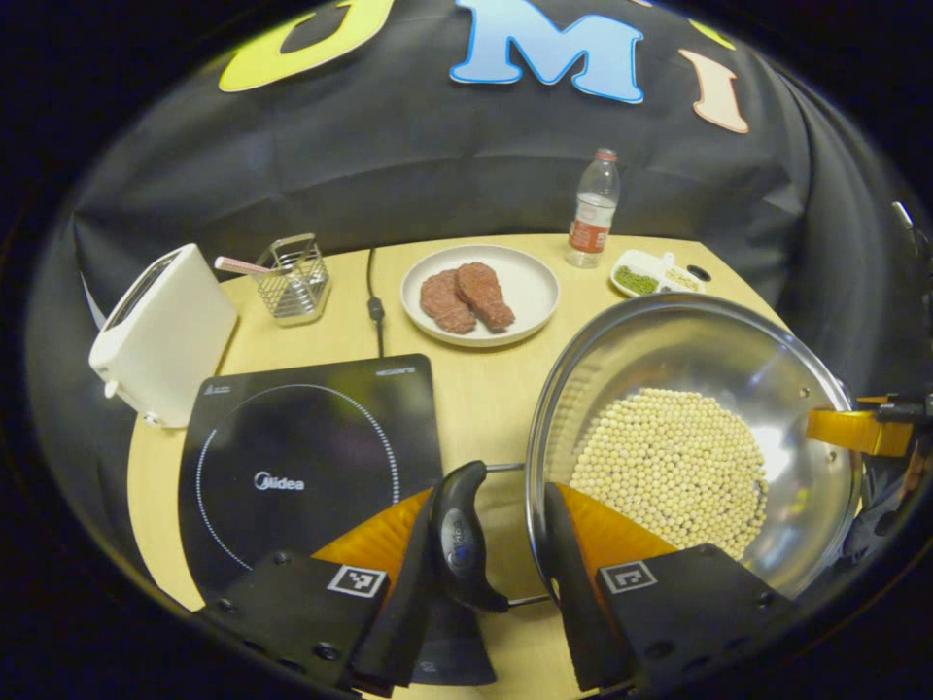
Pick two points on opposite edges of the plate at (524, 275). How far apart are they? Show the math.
True size: about 20.9 cm
Edge pixels: (401, 296), (559, 296)
Apparent size = 559 - 401 = 158 px
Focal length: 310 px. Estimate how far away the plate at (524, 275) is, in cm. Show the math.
Depth = focal length * true size / apparent size = 310 * 20.9 / 158 = 41.0 cm
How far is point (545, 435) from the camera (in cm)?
13.4
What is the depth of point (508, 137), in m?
0.379
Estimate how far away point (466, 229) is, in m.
0.526
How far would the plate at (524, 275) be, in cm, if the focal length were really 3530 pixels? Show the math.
Depth = focal length * true size / apparent size = 3530 * 20.9 / 158 = 466.9 cm
